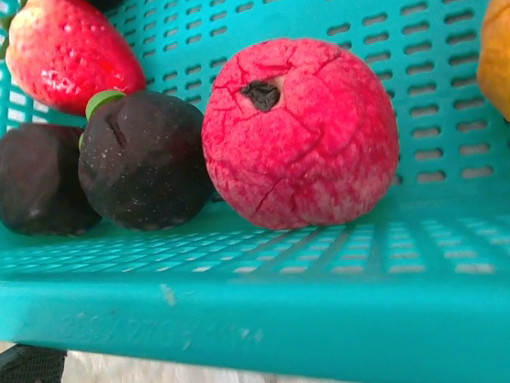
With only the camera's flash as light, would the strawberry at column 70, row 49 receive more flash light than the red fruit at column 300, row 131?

no

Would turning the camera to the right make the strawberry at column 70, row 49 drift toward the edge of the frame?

yes

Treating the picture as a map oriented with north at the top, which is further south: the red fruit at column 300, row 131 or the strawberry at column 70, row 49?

the red fruit

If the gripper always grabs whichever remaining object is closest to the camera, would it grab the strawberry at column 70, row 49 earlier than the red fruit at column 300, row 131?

no

